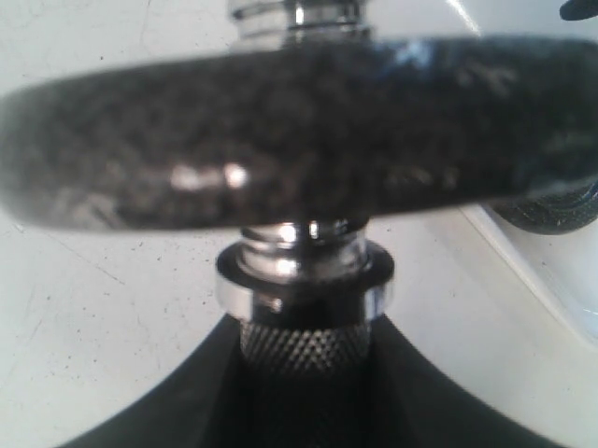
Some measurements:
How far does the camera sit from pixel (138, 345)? 0.155 m
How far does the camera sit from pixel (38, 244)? 0.150 m
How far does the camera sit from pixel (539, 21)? 0.241 m
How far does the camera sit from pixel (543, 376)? 0.212 m
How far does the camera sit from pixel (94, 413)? 0.149 m
